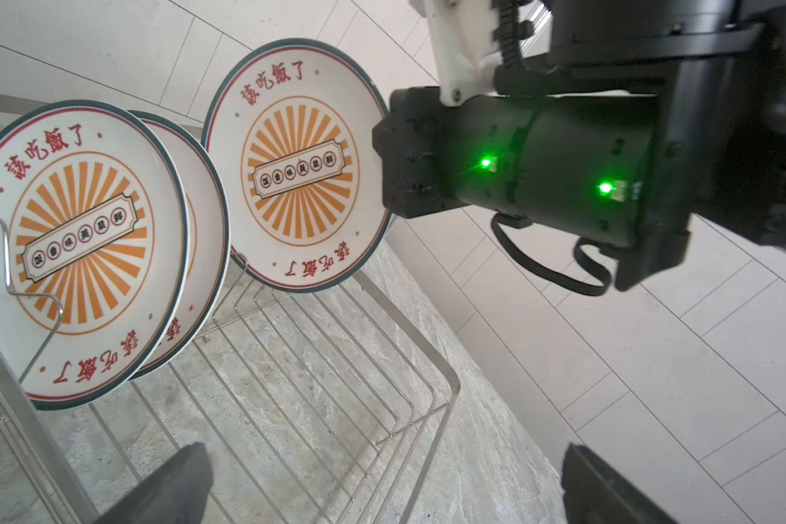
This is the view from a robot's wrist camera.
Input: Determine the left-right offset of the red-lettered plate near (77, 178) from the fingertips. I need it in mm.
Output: left: 203
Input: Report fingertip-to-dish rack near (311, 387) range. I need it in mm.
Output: 349
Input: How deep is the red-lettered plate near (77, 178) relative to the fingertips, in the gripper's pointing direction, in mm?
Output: 186
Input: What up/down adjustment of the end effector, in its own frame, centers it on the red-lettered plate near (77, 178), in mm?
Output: up: 16
